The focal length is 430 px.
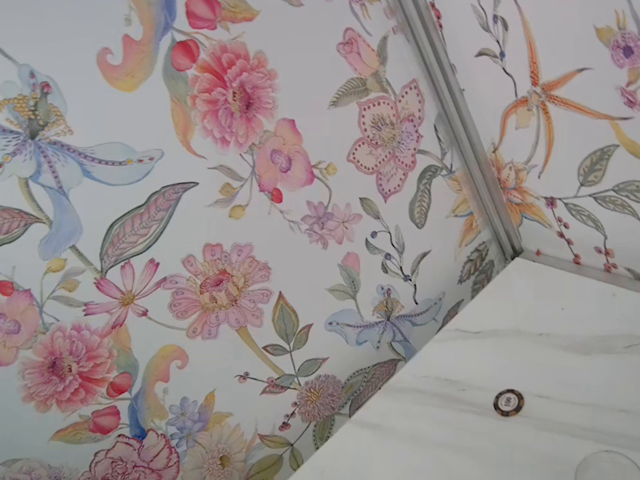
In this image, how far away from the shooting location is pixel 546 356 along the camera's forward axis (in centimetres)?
56.7

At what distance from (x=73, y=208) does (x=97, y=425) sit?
11.33 inches

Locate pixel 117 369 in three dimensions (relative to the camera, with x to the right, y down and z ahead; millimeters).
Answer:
(-284, 175, 624)

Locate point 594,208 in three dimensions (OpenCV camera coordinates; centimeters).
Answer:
(40.0, -4.2, 59.6)

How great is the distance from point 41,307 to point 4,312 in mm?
38

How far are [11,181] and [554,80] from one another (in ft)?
2.218

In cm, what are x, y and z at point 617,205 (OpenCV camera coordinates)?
(40.9, -4.3, 55.8)

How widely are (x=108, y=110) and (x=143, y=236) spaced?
0.495 feet

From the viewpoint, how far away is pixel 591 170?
0.564 m

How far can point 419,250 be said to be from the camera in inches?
30.51

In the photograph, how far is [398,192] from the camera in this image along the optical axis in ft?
2.429

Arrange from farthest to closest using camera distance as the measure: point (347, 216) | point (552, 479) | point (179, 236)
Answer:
point (347, 216), point (179, 236), point (552, 479)

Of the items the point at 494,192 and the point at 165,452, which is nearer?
the point at 165,452

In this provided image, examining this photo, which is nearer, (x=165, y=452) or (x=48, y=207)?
(x=48, y=207)

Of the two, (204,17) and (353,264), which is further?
(353,264)

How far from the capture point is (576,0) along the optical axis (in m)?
0.462

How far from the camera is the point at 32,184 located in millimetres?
559

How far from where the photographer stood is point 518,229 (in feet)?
2.560

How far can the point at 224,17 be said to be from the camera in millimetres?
609

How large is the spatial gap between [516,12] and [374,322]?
48.5cm

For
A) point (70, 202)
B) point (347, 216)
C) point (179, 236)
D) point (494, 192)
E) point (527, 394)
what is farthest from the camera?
point (494, 192)

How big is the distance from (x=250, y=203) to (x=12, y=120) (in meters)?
0.289

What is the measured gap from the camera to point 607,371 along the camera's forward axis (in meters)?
0.500
